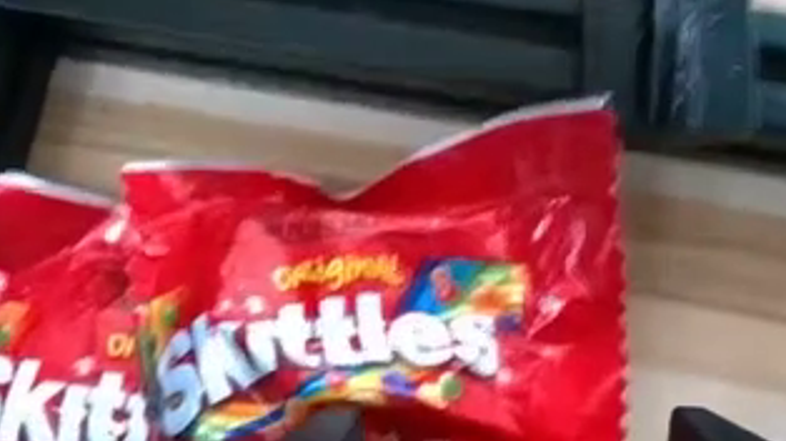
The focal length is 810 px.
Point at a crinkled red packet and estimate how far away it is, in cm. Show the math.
Location: (409, 299)
Edges: (140, 303), (622, 287)
Span in the image = √((622 - 140)² + (303 - 287)²) = 482 px
True span ≈ 7.0 cm
Depth = focal length × true span / span in the image = 810 × 7.0 / 482 = 11.8 cm
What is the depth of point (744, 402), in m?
0.130
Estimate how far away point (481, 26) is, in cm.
12.4
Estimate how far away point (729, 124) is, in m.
0.109
